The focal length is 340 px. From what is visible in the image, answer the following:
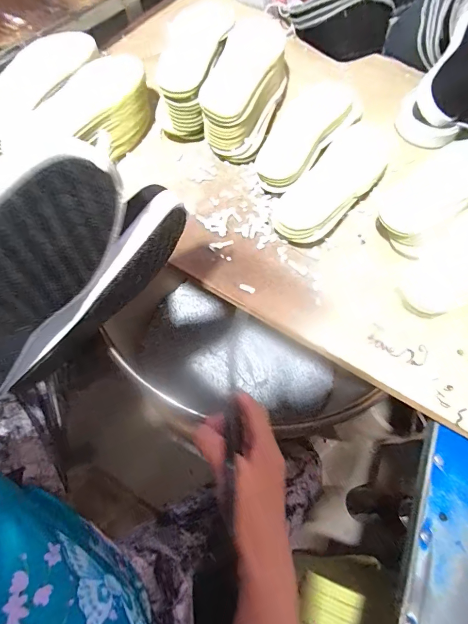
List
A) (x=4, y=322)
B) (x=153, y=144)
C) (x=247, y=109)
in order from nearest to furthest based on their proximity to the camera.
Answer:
(x=4, y=322)
(x=247, y=109)
(x=153, y=144)

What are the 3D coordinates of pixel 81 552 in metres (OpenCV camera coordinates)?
(-0.105, 0.167, 0.235)

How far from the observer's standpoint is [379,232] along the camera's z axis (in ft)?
1.599

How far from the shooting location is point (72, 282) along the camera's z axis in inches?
10.24

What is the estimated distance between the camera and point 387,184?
1.690 ft

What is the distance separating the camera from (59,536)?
0.767ft

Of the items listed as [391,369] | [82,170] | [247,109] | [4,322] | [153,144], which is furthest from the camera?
[153,144]

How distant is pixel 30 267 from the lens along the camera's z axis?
0.743 ft

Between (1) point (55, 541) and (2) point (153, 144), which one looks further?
(2) point (153, 144)

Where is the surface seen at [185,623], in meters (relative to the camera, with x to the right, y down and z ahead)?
(-0.047, 0.303, 0.329)

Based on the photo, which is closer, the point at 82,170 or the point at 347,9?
the point at 82,170

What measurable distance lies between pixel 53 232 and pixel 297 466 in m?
0.427

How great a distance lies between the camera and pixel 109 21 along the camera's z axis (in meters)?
0.598

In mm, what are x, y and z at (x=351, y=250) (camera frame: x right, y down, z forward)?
(165, -86, 474)

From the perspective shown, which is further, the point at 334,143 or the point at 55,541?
the point at 334,143

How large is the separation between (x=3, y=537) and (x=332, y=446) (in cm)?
89.3

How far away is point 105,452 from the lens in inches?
35.72

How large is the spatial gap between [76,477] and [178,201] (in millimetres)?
631

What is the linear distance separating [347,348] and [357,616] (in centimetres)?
45.5

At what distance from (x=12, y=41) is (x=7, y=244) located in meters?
0.502

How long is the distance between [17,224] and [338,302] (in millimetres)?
359

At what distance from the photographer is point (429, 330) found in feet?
1.419

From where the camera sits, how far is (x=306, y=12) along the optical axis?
59.5 centimetres
